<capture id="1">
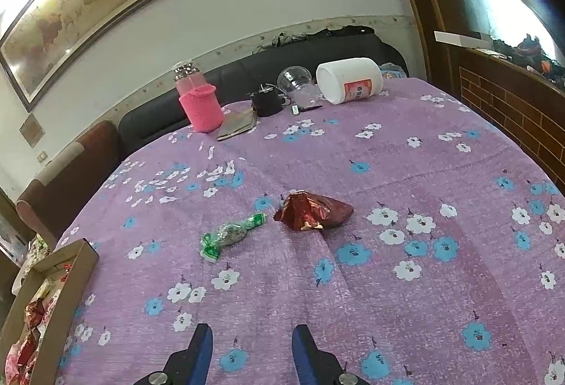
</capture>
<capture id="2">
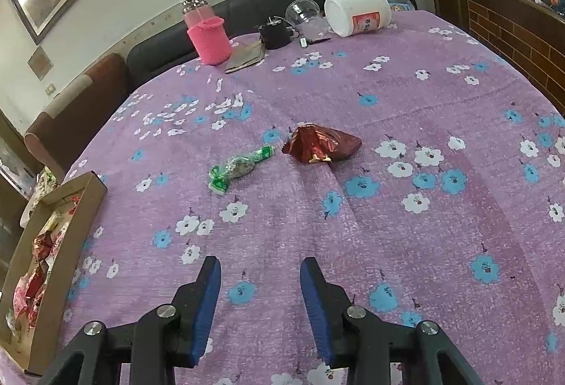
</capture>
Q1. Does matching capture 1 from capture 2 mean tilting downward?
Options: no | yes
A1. no

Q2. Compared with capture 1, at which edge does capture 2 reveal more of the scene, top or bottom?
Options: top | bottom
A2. bottom

